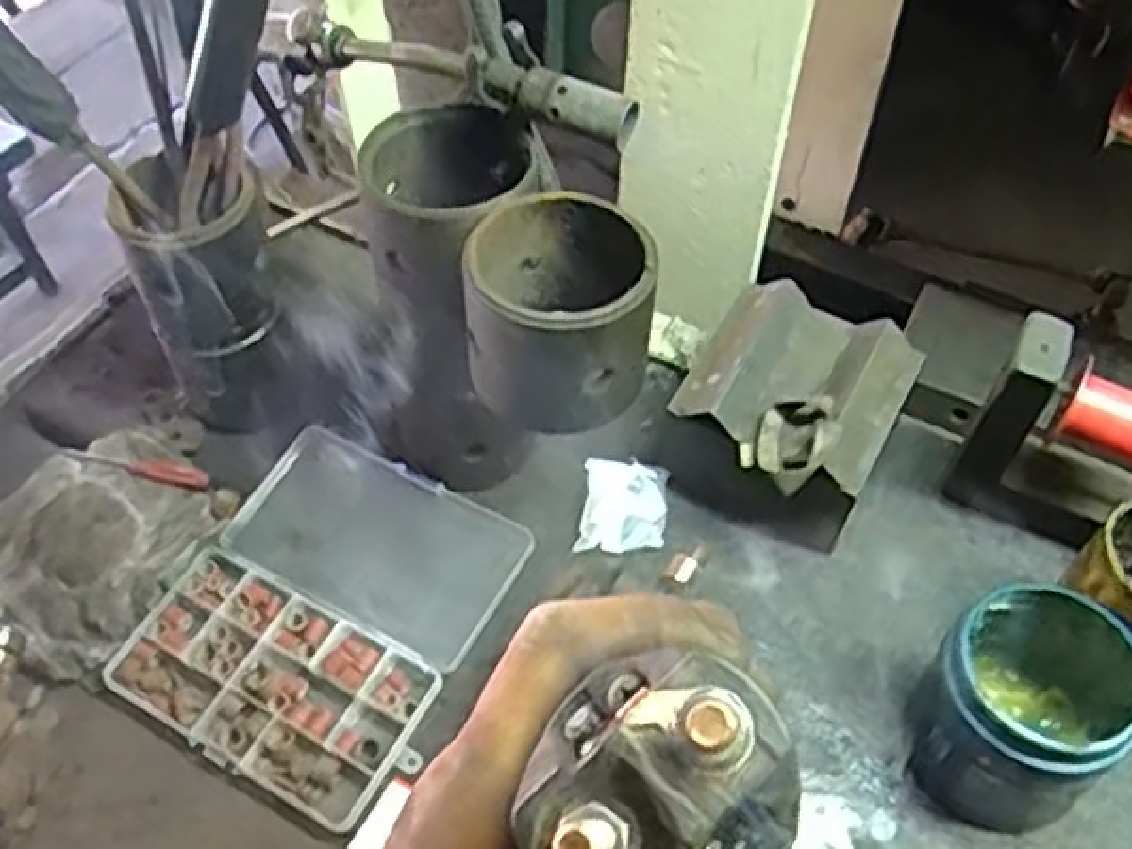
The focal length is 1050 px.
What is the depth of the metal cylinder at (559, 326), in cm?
50.3
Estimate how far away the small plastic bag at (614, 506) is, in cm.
65.5
